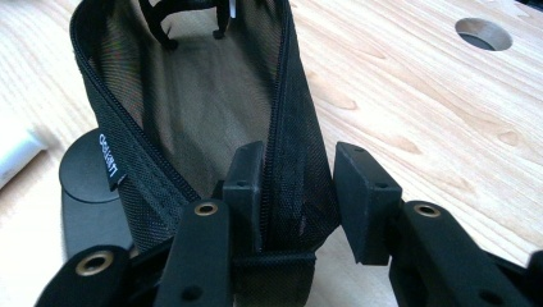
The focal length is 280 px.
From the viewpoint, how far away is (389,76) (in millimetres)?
218

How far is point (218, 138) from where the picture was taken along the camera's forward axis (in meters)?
0.176

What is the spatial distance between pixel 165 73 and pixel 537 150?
26.1 cm

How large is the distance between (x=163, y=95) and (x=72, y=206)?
86 millimetres

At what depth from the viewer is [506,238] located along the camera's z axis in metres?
0.152

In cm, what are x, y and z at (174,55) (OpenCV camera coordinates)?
(-7.3, -7.4, 21.0)

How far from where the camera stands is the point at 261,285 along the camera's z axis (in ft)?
0.199

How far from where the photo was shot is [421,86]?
0.703 feet

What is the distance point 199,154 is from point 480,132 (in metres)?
0.192

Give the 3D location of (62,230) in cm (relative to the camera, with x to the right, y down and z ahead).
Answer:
(-10.8, 4.0, 14.2)

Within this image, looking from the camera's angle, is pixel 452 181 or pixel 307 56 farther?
pixel 307 56

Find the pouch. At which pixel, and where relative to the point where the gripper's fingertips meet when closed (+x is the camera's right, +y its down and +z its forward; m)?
(211, 96), offset (-0.050, -0.046, 0.081)

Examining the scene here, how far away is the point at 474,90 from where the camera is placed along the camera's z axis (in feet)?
0.706

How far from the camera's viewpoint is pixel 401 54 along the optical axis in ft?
0.767

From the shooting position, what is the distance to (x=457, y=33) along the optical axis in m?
0.266

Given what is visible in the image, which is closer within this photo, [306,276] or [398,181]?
[306,276]

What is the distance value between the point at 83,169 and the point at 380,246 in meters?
0.156

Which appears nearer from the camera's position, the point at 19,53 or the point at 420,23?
the point at 19,53
